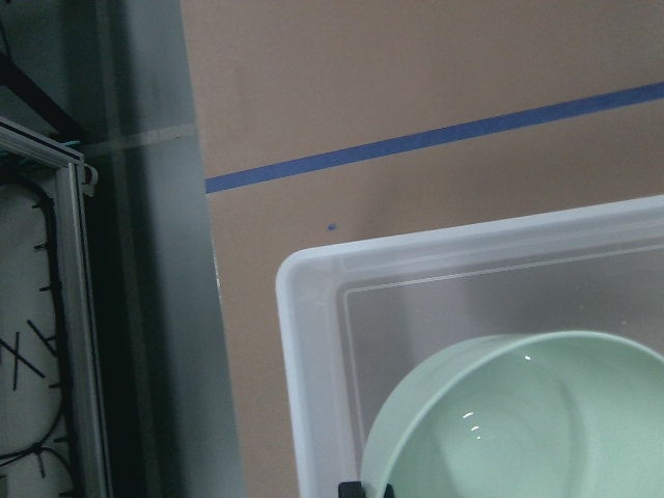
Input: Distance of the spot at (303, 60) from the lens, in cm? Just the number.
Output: 32.5
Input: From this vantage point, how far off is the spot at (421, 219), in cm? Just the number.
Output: 30.2
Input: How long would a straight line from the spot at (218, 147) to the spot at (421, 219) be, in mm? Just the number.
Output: 147
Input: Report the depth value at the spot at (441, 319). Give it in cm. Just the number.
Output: 29.4
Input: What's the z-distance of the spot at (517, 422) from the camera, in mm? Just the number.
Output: 212
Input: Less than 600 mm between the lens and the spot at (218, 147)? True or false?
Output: True
